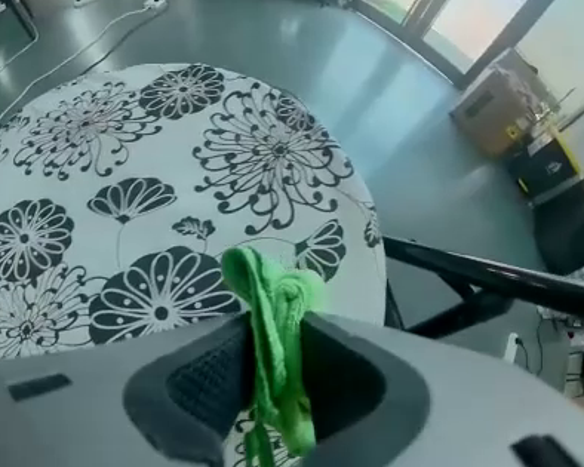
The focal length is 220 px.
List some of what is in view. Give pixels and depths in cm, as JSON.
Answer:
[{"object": "green cloth", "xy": [270, 310], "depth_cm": 10.1}]

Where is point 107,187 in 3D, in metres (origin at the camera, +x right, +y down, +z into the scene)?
(-0.147, -0.033, 0.143)

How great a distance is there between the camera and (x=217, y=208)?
166 mm

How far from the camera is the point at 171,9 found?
0.88 m

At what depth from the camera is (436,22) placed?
1.38m

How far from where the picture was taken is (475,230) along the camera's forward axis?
0.97m

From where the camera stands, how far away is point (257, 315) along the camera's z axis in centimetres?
10.1

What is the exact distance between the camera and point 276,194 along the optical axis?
18.0cm

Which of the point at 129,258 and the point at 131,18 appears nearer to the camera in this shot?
the point at 129,258

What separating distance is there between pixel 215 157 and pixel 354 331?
0.542 feet

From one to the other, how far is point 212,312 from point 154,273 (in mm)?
48

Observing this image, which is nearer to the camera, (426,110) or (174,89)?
(174,89)

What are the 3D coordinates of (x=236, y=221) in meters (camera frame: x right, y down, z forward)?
(-0.042, -0.009, 0.167)

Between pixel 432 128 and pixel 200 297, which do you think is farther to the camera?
pixel 432 128

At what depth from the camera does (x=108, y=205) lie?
141 millimetres

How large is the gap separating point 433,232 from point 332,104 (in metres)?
0.75

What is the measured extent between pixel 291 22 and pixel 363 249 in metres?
1.83

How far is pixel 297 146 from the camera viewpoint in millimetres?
198
